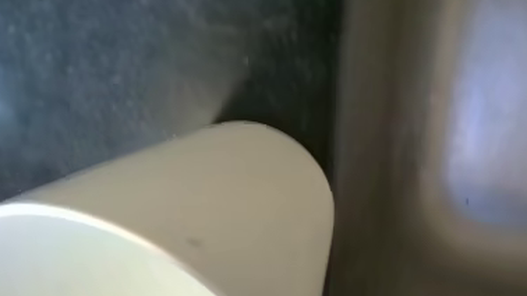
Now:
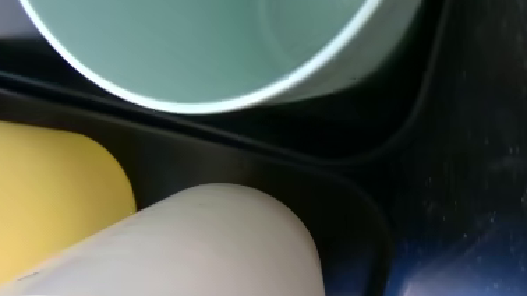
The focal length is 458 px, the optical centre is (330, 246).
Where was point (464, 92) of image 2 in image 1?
out of view
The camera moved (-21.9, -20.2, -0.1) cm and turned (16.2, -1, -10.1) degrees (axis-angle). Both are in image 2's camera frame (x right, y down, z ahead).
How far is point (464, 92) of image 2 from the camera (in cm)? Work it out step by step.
In image 1: out of view, so can't triangulate
Depth ≈ 13.9 cm
